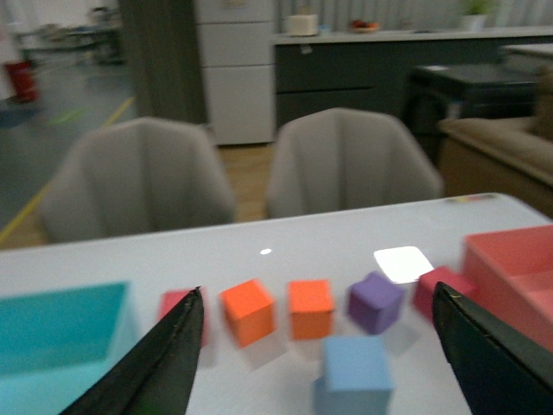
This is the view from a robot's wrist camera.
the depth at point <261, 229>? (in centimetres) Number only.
76.4

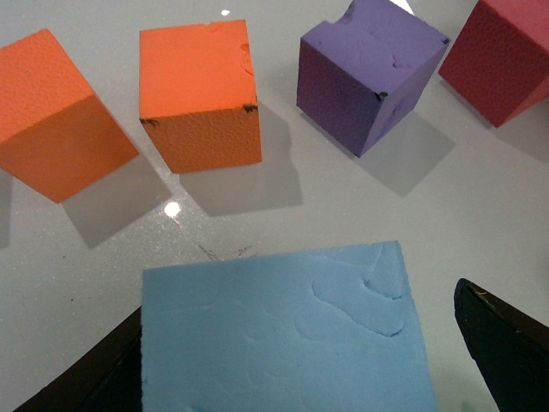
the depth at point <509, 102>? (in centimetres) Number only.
21.5

